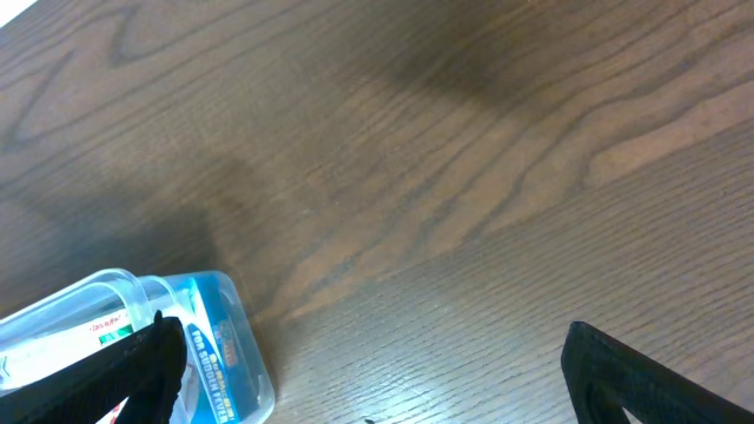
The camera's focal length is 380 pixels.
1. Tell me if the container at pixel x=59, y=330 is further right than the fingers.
nope
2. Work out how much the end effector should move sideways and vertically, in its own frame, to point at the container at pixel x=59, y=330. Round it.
It's 0.18 metres left and 0.09 metres down in the gripper's frame.
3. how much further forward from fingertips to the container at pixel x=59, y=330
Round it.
That'd be 0.10 metres.
